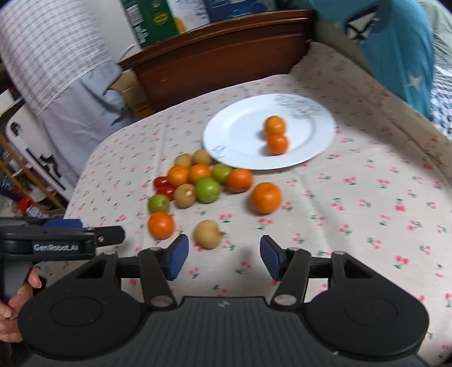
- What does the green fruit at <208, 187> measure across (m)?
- ~0.029 meters
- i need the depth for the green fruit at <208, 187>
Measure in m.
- ~0.242 meters
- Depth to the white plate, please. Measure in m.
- ~0.320 meters
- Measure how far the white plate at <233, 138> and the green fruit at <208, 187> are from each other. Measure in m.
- ~0.115 meters
